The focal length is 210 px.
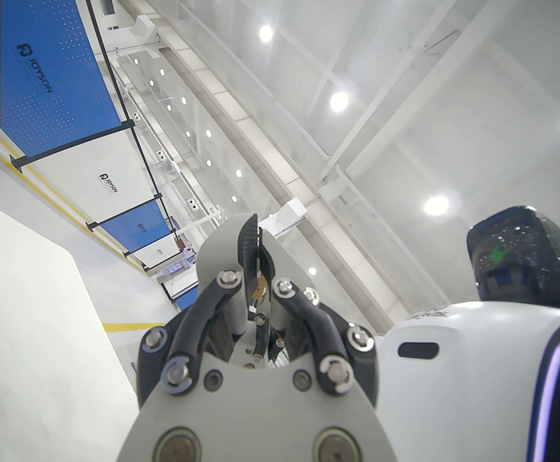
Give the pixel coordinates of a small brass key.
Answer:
(260, 287)

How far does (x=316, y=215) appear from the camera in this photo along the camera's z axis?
513.9 centimetres

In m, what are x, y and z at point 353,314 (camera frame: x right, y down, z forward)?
(2.317, 2.129, 5.415)

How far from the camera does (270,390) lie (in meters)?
0.067

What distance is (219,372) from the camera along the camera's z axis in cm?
7.0

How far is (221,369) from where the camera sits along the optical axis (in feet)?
0.234

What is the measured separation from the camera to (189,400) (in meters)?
0.063

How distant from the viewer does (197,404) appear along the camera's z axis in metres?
0.062

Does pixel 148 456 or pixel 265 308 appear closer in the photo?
pixel 148 456

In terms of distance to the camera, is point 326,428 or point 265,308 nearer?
point 326,428

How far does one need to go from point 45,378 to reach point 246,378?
42.9 cm

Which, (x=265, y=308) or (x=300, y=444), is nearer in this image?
(x=300, y=444)

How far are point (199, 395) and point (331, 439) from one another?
0.135 feet

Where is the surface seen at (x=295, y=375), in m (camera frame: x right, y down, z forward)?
(0.010, 0.049, 0.071)

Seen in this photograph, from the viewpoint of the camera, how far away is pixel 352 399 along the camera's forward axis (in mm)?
63

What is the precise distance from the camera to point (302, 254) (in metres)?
5.945

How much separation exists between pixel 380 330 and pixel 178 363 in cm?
617.4

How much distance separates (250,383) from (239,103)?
6.942 m
